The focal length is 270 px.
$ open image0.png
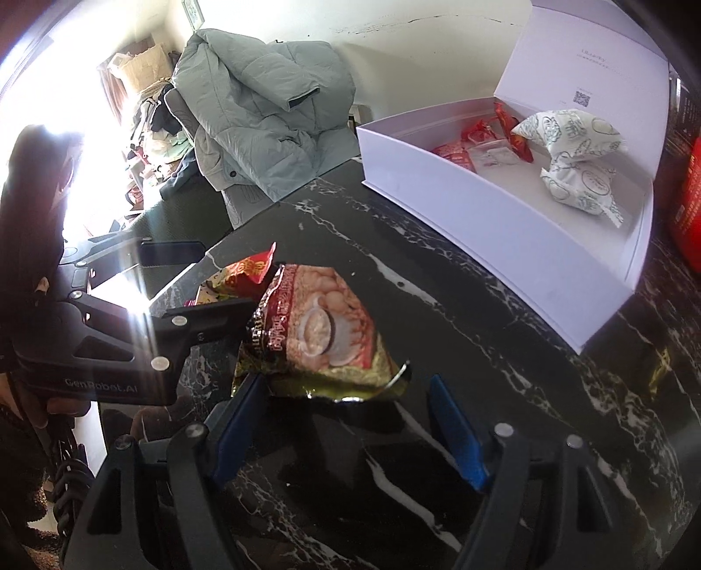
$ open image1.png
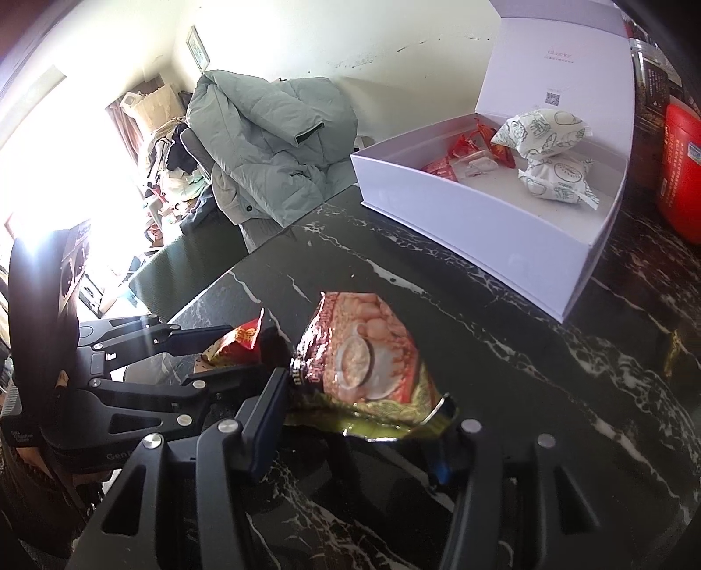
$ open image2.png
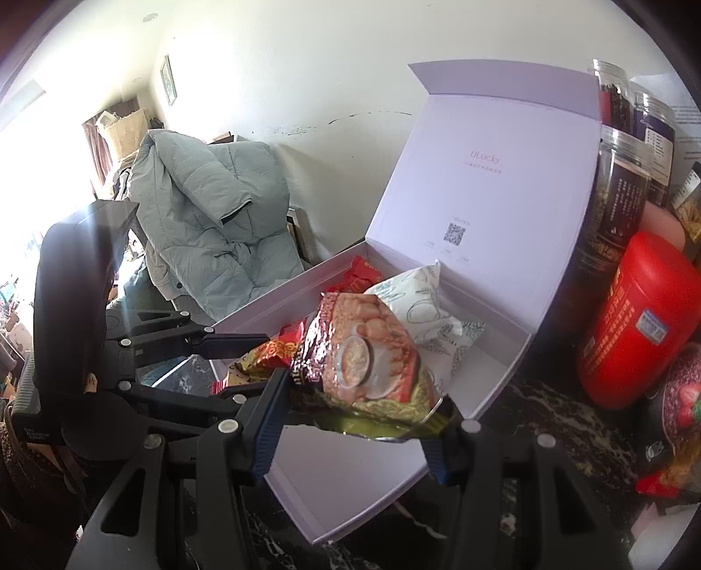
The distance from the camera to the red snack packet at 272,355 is 16.0cm.
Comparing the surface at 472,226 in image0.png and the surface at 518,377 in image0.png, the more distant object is the surface at 472,226 in image0.png.
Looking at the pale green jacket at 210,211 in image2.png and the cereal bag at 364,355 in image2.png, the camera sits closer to the cereal bag.
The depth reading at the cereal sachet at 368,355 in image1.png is 9.1cm.
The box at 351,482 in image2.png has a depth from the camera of 17.9cm.
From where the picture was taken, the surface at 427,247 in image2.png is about 26.5cm away.
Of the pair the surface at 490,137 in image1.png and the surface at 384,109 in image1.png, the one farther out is the surface at 384,109 in image1.png.
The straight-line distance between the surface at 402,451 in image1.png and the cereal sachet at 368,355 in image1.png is 6.5cm.
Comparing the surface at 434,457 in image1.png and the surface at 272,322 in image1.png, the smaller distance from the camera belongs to the surface at 434,457 in image1.png.
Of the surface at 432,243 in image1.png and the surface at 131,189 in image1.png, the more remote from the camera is the surface at 131,189 in image1.png.
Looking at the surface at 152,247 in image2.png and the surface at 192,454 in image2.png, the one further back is the surface at 152,247 in image2.png.
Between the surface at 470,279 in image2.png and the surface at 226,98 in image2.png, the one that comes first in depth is the surface at 470,279 in image2.png.
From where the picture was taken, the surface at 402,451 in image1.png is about 11.8cm away.
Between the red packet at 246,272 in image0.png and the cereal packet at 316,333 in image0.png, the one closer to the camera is the cereal packet.
